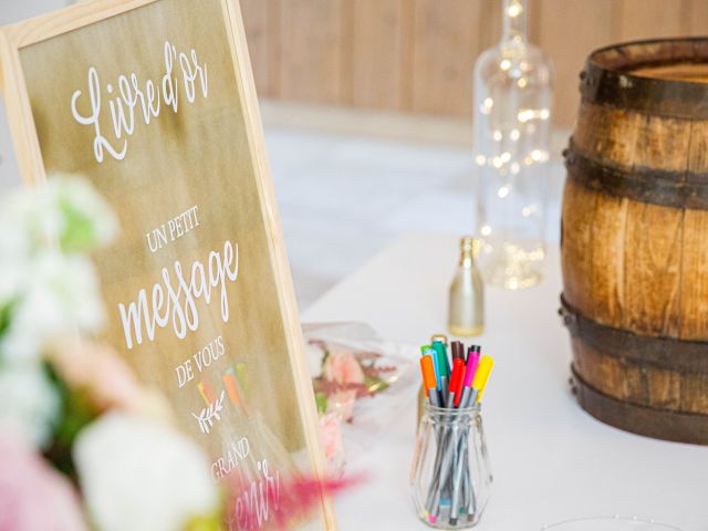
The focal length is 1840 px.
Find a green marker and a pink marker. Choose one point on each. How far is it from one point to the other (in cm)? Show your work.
Green marker: pixel (443, 368), depth ≈ 167.7 cm
Pink marker: pixel (469, 375), depth ≈ 166.0 cm
Gap across the image ≈ 2.4 cm
Depth gap = 167.7 − 166.0 = 1.7 cm
Total distance = √(gap across the image² + depth gap²) = √(2.4² + 1.7²) = 2.9 cm
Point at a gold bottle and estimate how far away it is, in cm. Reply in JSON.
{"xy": [467, 294], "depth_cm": 217.8}
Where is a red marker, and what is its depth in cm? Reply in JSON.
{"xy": [456, 382], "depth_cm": 167.1}
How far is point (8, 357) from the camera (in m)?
0.940
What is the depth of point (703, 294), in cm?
182.4
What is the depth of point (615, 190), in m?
1.846
